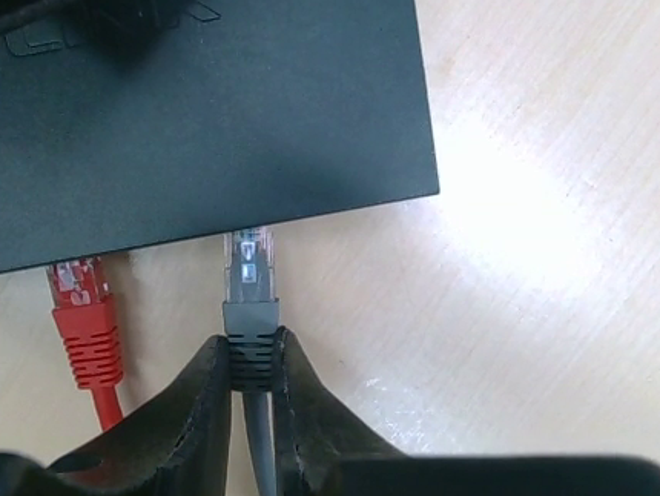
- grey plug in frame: Yes.
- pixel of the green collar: Green collar not found.
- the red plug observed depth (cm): 14.0
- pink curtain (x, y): Pink curtain not visible.
